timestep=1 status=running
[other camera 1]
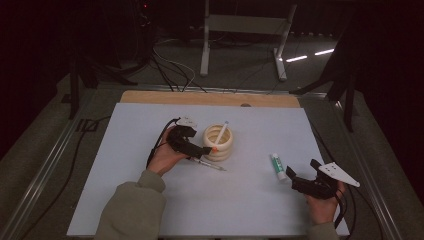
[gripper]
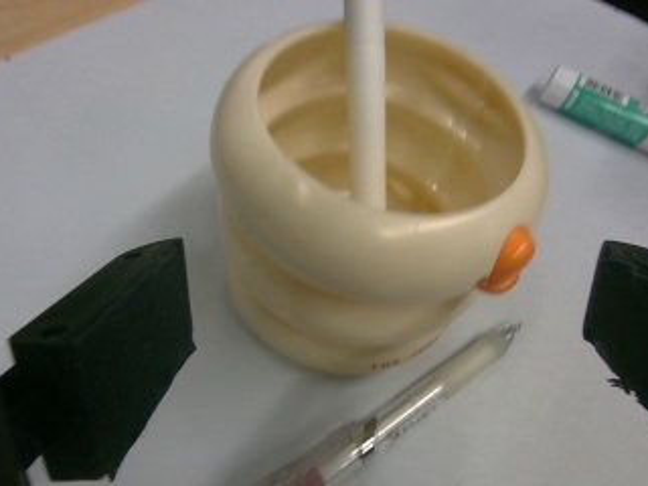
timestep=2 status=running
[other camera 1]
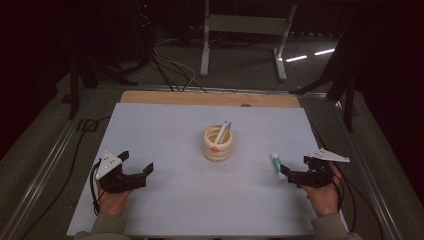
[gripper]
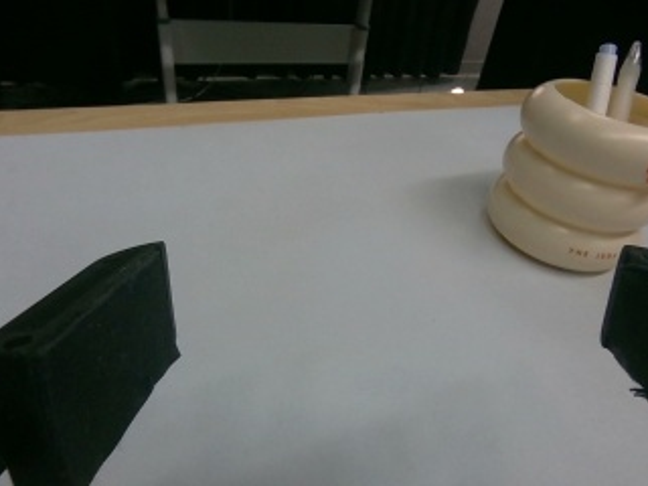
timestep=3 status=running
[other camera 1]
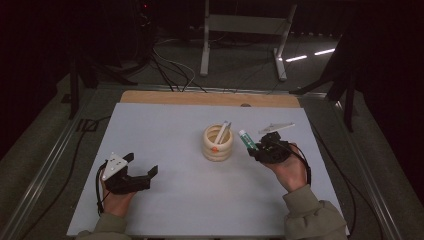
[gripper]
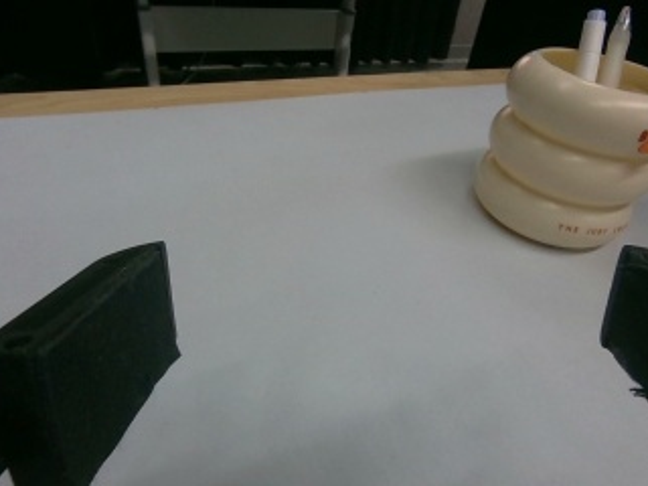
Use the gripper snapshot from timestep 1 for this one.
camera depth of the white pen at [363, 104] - 140 mm
